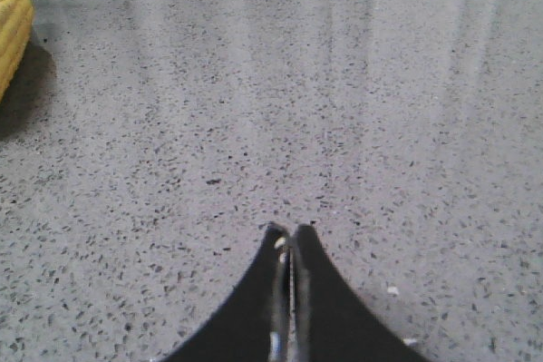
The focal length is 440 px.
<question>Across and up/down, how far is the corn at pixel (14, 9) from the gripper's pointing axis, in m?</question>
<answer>left by 0.169 metres, then up by 0.047 metres</answer>
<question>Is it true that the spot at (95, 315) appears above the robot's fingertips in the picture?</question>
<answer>no</answer>
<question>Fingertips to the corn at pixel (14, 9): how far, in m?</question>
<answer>0.261 metres</answer>
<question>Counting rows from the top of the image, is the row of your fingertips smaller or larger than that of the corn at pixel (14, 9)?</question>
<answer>larger</answer>
